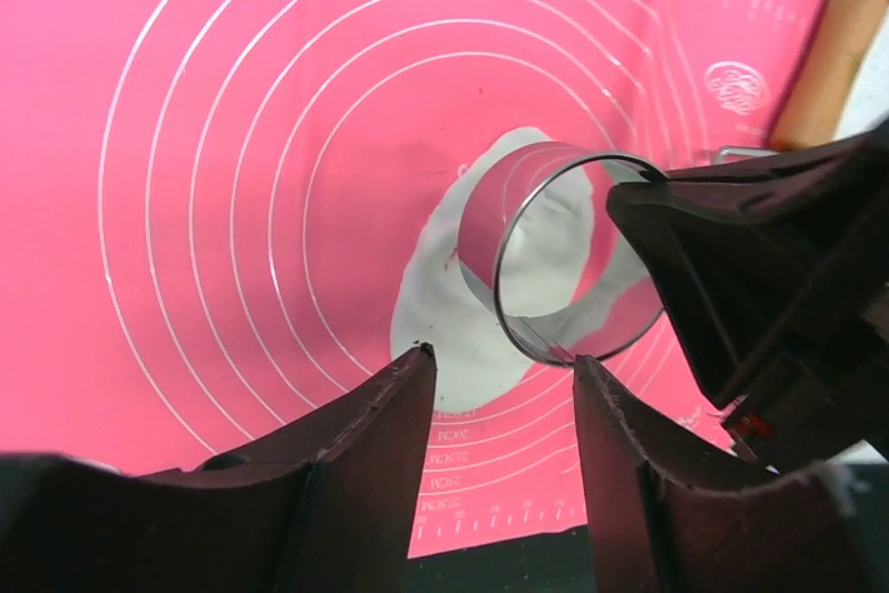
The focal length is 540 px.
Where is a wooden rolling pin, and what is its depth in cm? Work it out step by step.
Location: (805, 126)
Opposite edges: (807, 59), (853, 79)
Size in the image = sqrt((853 - 807)^2 + (79 - 59)^2) = 50 px
Physical size: about 2.5 cm
Distance = focal length * physical size / size in the image = 540 * 2.5 / 50 = 27.0 cm
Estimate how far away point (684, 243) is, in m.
0.15
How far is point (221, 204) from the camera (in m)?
0.18
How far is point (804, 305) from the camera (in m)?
0.10
